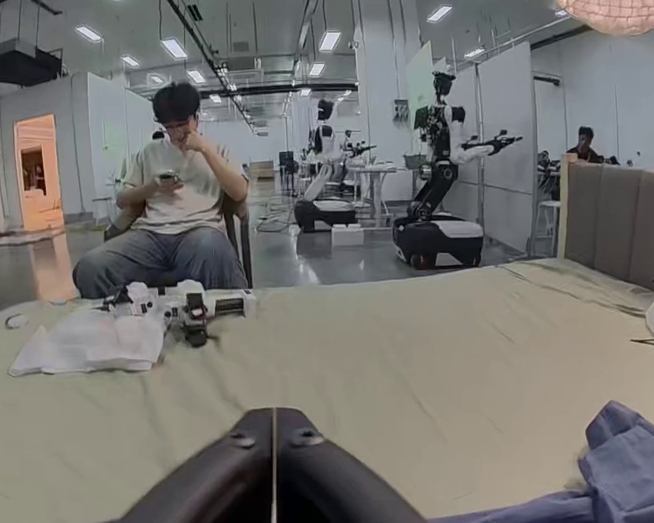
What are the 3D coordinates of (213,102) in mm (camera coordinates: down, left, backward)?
(-3260, 2228, -6821)

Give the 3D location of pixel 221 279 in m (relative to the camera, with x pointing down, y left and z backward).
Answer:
(0.055, 0.320, -1.091)

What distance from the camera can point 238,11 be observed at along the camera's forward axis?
20.703 ft

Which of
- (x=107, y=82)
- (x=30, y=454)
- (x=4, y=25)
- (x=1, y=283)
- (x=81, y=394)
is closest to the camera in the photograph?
(x=30, y=454)

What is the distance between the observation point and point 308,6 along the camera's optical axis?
6043 millimetres

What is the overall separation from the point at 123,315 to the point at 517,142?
122.49 inches

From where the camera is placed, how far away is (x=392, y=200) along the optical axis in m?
5.39

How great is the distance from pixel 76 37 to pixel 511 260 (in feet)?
26.93

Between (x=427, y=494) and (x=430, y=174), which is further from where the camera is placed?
(x=430, y=174)

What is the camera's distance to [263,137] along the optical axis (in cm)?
708.8

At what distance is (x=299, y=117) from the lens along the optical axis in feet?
22.53

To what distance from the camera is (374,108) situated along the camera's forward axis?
18.800ft

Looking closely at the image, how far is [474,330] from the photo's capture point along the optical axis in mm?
778

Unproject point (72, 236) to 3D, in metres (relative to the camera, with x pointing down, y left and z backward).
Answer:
(-0.367, 3.894, -4.770)

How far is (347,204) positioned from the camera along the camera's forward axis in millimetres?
4272

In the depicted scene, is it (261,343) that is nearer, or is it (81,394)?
(81,394)

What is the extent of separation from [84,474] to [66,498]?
47mm

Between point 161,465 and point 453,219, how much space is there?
294.9 cm

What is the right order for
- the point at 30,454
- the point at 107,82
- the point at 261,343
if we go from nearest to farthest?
the point at 30,454 < the point at 261,343 < the point at 107,82

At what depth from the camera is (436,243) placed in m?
2.72

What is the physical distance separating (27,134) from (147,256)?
7083 millimetres

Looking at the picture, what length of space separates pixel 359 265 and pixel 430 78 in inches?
90.68

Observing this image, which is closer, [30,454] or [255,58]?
[30,454]
